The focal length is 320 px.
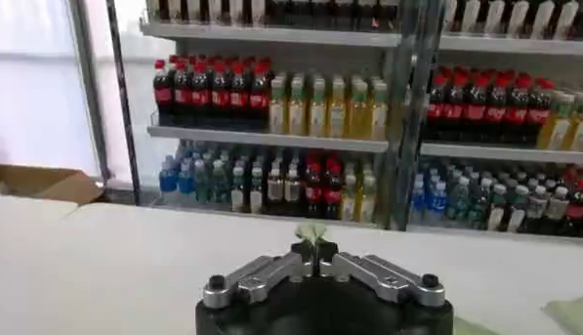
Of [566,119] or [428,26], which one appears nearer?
[428,26]

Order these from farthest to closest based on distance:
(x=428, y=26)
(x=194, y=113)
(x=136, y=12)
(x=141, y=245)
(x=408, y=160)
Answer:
(x=136, y=12) → (x=194, y=113) → (x=408, y=160) → (x=428, y=26) → (x=141, y=245)

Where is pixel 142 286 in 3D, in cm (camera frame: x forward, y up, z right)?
(36.3, -13.5, -16.9)

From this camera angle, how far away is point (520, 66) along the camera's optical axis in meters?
1.327

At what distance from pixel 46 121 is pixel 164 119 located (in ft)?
3.968

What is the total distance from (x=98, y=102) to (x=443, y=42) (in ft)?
5.913

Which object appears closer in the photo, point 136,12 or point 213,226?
point 213,226

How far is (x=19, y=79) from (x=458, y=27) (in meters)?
2.245

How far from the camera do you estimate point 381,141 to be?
1.153 m

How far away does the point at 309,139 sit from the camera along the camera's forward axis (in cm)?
115.7

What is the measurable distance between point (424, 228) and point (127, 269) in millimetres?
1104

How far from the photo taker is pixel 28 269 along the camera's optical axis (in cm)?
38.0

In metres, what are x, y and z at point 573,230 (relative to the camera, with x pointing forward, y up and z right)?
(1.210, -0.238, 1.077)

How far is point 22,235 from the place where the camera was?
1.441 ft

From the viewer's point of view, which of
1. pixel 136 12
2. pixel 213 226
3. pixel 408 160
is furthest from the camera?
pixel 136 12

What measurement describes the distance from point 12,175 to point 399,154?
2.250 metres

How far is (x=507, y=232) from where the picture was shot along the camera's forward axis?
1.219 metres

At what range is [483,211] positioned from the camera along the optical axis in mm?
1214

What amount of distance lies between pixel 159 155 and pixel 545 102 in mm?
1770

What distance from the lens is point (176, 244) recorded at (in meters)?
0.435

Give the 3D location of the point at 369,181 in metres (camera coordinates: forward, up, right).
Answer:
(1.208, -0.051, 0.293)

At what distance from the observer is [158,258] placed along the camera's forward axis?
1.340 ft

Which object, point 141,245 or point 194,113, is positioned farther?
point 194,113
